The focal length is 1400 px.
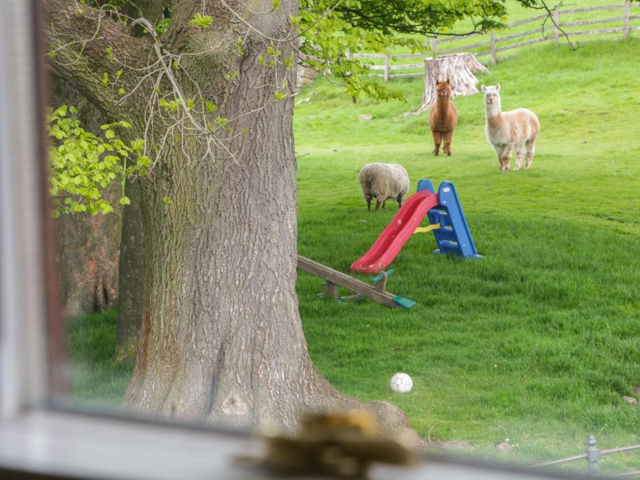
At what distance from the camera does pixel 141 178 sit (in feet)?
29.5

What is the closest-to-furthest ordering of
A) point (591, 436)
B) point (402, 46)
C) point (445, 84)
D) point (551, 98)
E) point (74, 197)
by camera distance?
point (591, 436)
point (402, 46)
point (74, 197)
point (445, 84)
point (551, 98)

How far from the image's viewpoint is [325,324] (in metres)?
14.5

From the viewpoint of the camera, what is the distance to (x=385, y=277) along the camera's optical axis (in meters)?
14.9

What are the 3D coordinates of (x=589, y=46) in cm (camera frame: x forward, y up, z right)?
(4875, 676, 940)

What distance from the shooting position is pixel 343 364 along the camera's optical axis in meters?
12.3

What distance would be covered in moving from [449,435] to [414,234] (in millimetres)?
12428

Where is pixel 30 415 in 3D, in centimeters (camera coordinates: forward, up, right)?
(151, -19, -31)

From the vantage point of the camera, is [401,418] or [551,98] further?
[551,98]

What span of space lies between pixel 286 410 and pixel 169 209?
148cm

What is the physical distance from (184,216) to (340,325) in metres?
5.87

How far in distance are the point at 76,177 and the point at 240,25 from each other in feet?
4.37

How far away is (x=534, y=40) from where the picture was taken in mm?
51062

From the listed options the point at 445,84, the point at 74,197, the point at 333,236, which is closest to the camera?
the point at 74,197

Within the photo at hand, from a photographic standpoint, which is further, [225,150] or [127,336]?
[127,336]

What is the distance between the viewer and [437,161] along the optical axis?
34.3m

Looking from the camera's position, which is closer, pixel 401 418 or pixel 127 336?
pixel 401 418

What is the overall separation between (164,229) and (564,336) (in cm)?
531

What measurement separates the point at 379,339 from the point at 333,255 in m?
6.02

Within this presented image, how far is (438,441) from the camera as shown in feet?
30.5

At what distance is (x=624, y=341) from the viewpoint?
12625 millimetres

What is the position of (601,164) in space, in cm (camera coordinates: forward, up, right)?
(3078, 166, 620)

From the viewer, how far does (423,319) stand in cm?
1456
